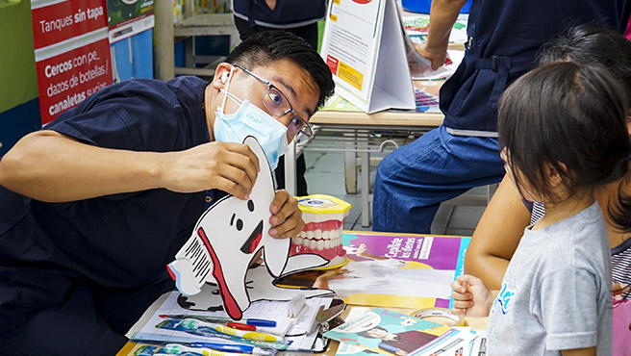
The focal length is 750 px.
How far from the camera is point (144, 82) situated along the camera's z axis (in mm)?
1701

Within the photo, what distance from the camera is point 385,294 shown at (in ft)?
5.38

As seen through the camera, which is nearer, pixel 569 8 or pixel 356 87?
pixel 569 8

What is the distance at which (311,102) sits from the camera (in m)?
1.74

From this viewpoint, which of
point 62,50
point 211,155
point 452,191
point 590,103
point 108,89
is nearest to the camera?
point 590,103

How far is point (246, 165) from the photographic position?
140 centimetres

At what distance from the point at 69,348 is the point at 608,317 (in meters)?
1.05

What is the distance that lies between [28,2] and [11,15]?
0.16m

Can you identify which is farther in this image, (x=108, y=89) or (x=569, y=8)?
(x=569, y=8)

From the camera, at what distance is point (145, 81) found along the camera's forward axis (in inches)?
67.1

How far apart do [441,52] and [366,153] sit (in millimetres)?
1002

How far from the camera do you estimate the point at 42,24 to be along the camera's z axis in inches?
148

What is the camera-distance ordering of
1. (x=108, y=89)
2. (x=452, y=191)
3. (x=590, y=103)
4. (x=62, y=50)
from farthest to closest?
(x=62, y=50)
(x=452, y=191)
(x=108, y=89)
(x=590, y=103)

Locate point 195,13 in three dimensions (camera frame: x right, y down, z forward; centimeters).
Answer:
(-102, -140, 641)

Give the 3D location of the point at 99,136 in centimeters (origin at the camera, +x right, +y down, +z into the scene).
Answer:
(-43, -8, 149)

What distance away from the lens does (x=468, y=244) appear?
182cm

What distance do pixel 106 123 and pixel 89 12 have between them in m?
2.99

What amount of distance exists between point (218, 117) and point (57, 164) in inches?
14.4

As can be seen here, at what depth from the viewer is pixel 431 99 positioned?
9.57 ft

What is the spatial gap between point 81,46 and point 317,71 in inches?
110

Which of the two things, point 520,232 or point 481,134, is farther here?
point 481,134

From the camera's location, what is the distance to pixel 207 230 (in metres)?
1.32

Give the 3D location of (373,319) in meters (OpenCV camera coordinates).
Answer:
(0.12, 0.28, 1.49)
